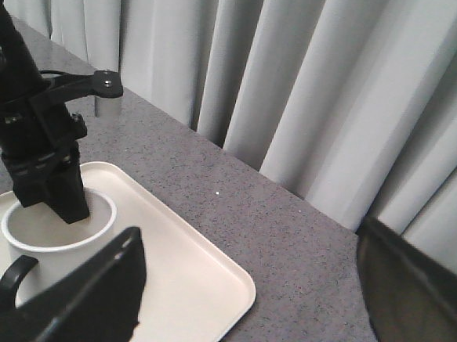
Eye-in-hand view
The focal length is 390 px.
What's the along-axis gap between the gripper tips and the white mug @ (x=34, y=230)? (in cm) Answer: About 21.8 centimetres
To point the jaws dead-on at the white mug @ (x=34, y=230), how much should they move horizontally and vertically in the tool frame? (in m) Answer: 0.208 metres left, then 0.134 metres down
